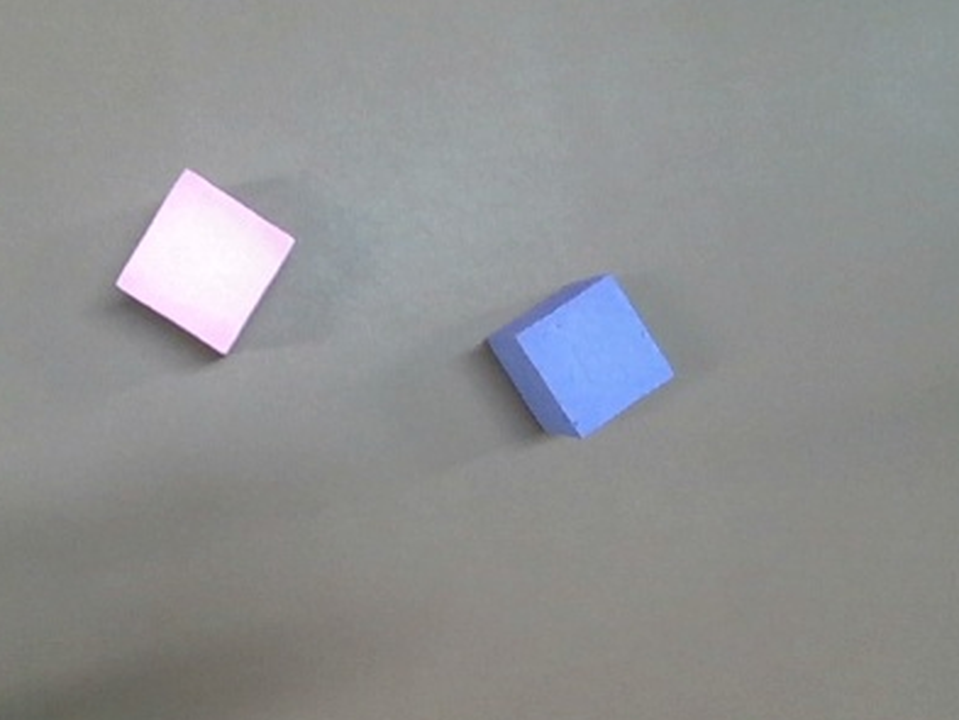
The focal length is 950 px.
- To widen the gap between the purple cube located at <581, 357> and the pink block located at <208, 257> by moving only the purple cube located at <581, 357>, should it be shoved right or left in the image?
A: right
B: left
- A
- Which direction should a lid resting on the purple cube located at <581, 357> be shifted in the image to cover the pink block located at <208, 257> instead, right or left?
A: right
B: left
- B
